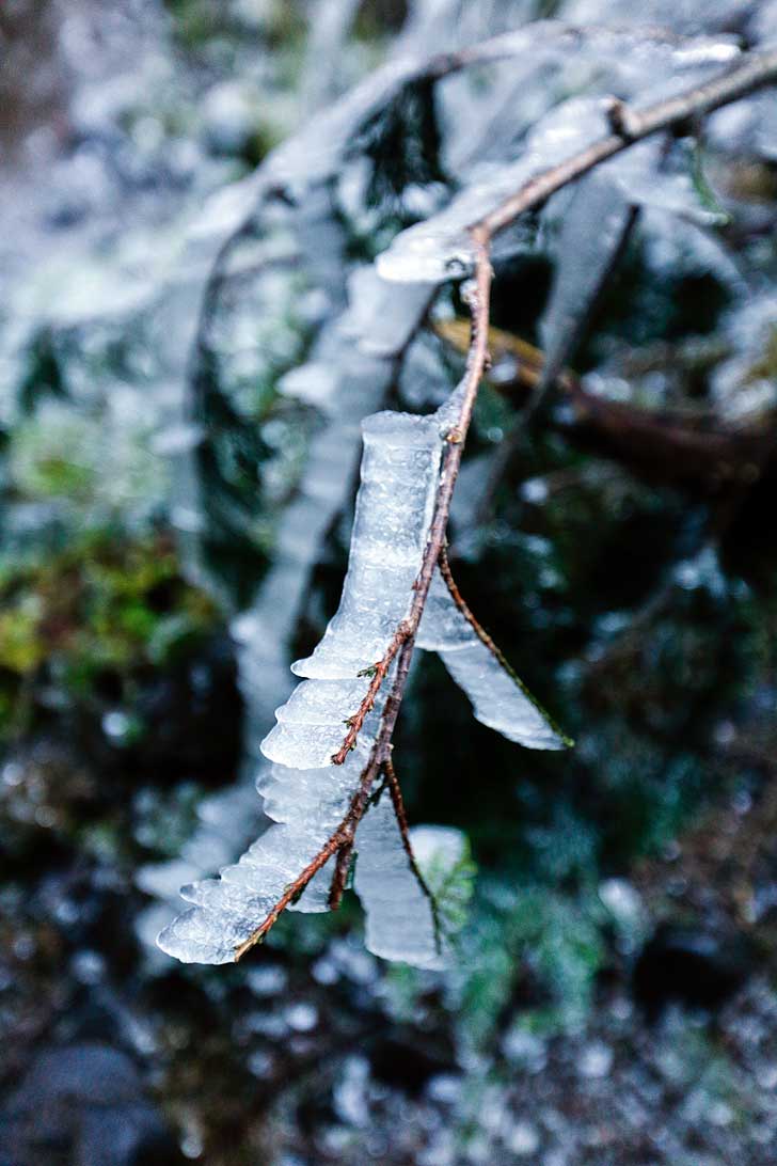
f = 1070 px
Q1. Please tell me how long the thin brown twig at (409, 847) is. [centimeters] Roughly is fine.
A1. 4 cm

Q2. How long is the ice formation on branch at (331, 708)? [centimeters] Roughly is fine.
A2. 13 cm

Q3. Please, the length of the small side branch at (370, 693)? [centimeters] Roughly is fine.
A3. 3 cm

